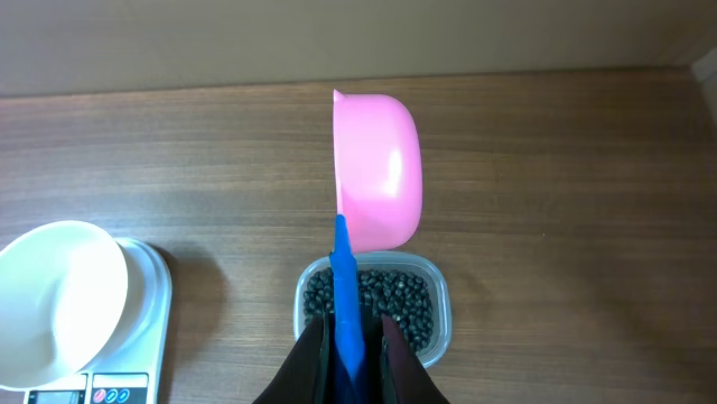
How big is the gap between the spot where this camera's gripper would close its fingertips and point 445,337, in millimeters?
300

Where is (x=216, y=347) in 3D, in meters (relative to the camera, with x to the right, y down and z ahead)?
(-0.168, 0.177, 0.440)

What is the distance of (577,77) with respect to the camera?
1.788 ft

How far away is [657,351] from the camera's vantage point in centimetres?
41.0

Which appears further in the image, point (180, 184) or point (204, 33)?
point (180, 184)

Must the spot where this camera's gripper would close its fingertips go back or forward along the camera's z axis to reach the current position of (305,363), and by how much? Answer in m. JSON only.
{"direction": "back", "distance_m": 0.027}

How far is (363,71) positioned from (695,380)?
0.557 metres

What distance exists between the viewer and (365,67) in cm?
54.6

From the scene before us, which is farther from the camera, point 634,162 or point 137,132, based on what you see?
point 137,132

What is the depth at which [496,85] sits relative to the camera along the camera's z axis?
549mm

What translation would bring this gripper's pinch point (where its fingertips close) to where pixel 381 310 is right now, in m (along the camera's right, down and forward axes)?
(0.029, 0.084, 0.302)

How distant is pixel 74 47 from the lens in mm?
499

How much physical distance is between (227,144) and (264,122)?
0.063m

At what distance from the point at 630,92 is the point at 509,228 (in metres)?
0.291

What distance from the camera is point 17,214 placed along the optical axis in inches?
20.49

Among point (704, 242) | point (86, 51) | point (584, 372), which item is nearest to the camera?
point (584, 372)

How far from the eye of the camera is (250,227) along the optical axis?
492mm

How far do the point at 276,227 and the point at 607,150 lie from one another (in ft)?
1.541

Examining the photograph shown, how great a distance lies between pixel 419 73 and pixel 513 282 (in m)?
0.331

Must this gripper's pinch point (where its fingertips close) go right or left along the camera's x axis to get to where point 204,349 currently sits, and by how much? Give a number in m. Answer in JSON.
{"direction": "left", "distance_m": 0.183}

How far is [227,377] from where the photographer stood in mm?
427

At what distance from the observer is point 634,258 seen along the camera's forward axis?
44.7 centimetres

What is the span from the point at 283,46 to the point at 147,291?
361 millimetres

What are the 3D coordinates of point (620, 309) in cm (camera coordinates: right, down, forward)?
(31.6, 12.8, 42.8)

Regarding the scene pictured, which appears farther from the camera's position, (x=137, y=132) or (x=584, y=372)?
(x=137, y=132)

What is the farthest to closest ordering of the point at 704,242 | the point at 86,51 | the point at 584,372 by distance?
the point at 86,51 > the point at 704,242 > the point at 584,372

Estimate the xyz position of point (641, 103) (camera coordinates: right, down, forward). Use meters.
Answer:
(0.417, -0.142, 0.523)
